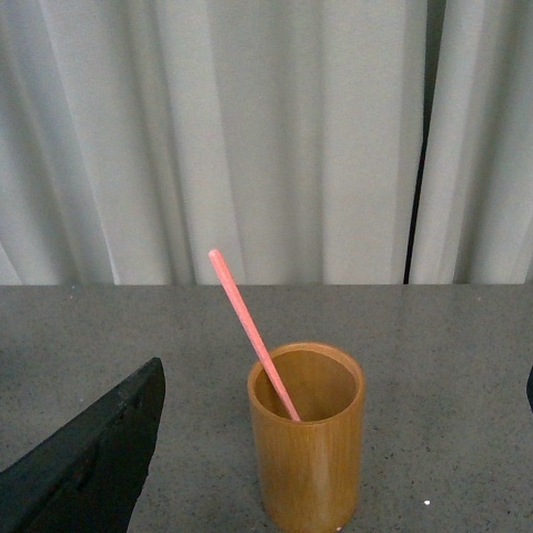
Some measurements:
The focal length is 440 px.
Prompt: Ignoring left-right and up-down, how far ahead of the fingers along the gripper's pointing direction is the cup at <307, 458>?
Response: 0.114 m

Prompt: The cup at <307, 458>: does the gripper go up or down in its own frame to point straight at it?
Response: down

